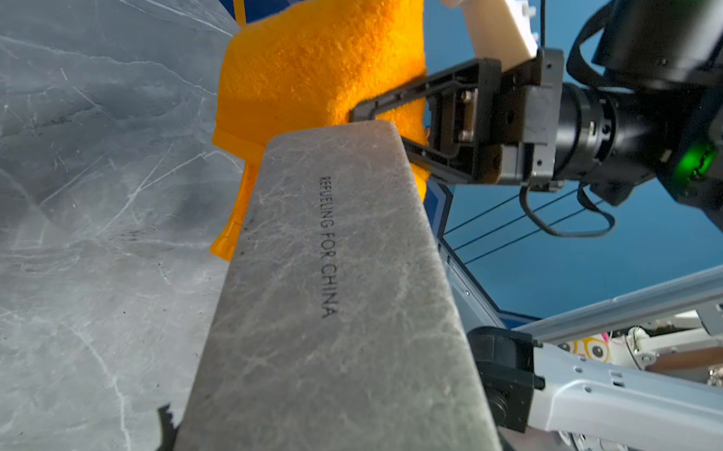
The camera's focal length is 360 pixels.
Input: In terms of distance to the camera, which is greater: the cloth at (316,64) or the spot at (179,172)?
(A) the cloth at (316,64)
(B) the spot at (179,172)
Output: B
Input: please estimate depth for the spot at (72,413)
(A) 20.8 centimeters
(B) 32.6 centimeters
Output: A
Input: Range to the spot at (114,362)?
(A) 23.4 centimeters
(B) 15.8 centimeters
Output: A
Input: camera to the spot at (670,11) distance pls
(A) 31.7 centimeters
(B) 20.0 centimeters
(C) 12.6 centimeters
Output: B
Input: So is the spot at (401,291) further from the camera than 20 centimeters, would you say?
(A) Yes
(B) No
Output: B
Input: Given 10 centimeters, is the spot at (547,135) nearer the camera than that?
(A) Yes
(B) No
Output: B
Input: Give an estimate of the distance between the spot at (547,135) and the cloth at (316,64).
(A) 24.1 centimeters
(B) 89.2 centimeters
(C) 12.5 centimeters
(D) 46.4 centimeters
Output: C
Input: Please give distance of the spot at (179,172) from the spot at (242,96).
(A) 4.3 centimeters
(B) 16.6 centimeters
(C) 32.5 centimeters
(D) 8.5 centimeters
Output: B
